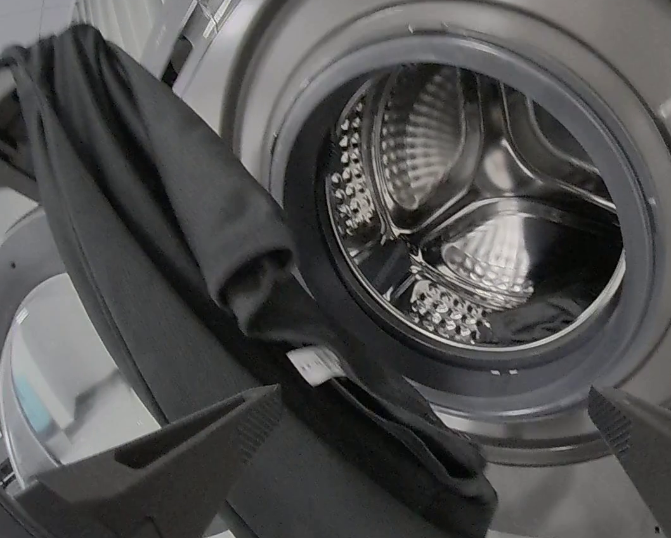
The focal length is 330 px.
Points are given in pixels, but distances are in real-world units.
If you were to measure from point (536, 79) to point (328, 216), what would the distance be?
0.908 ft

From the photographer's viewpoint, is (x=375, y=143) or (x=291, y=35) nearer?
(x=291, y=35)

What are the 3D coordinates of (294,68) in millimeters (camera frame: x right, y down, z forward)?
(-39, -152, 232)

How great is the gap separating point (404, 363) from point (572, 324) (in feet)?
0.576

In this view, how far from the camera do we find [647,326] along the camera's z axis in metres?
0.140

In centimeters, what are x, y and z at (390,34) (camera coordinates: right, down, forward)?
(2.6, -13.9, 16.5)

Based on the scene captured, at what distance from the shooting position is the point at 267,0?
20.2 centimetres

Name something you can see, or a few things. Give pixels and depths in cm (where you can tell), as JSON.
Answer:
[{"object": "drum", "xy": [477, 218], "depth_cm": 48.9}, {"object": "garment", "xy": [198, 246]}]

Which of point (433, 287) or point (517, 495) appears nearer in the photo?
point (517, 495)

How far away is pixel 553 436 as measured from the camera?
23.4 centimetres

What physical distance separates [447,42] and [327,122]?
0.146 m

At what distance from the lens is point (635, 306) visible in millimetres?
141

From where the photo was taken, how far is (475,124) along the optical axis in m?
0.405

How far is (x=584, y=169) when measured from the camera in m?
0.343

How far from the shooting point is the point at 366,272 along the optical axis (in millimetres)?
516

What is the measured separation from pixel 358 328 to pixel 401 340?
2.10 inches

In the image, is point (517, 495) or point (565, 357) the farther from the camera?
point (517, 495)

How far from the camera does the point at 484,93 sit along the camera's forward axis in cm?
37.8
